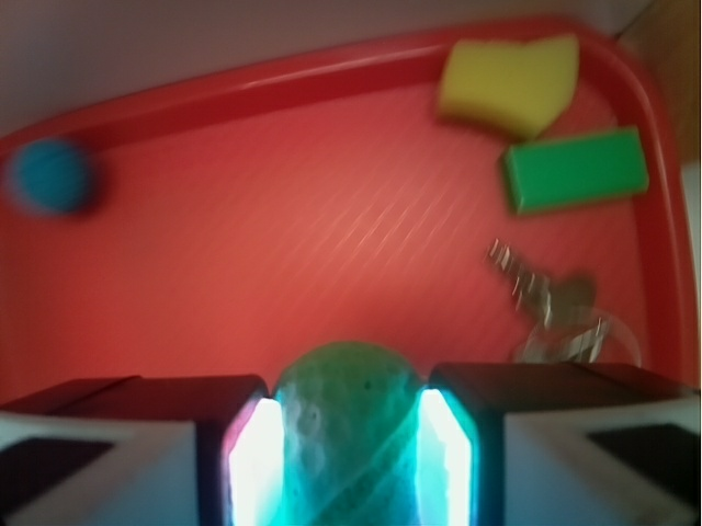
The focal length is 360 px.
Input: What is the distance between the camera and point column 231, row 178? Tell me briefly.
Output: Its depth is about 185 millimetres.
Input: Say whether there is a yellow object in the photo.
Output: Yes, there is.
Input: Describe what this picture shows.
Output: A gripper holds a green and blue item over a red tray containing a blue ball, a yellow block, a green block and a small shiny metal and clear object.
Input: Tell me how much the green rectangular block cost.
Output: The photo can't show its price.
